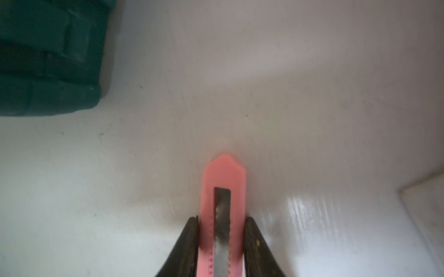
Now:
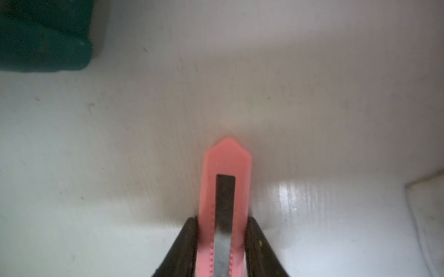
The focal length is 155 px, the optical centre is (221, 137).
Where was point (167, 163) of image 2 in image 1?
[164, 179]
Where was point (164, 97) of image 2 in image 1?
[158, 123]
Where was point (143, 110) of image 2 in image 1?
[142, 135]
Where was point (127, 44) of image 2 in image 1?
[127, 84]
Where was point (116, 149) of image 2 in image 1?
[121, 169]
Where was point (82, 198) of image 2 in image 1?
[95, 215]
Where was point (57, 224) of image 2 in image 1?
[75, 240]
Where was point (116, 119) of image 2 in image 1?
[121, 144]
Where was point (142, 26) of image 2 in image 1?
[137, 69]
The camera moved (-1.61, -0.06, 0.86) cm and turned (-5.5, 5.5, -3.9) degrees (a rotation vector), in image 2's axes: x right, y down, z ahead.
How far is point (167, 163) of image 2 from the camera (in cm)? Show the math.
In image 1: (164, 179)
Lens distortion: small
Corrected for the turn = (164, 179) rotated by (5.5, -5.5, 3.9) degrees = (145, 160)
Shift in x = 145 - 167 = -22 px
Pixels from centre = 145 - 221 = -76 px
Depth = (focal length · move right - pixels from centre · move ahead) / shift = (155 · (-1.61) - (-76) · 0.86) / (-22) = (-249.55 - (-65.36)) / (-22) = -184.19 / (-22) = 8.4 cm
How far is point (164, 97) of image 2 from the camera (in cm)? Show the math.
In image 1: (158, 123)
Lens distortion: small
Corrected for the turn = (158, 123) rotated by (5.5, -5.5, 3.9) degrees = (140, 102)
Shift in x = 140 - 164 = -24 px
Pixels from centre = 140 - 221 = -81 px
Depth = (focal length · move right - pixels from centre · move ahead) / shift = (155 · (-1.61) - (-81) · 0.86) / (-24) = (-249.55 - (-69.66)) / (-24) = -179.89 / (-24) = 7.5 cm
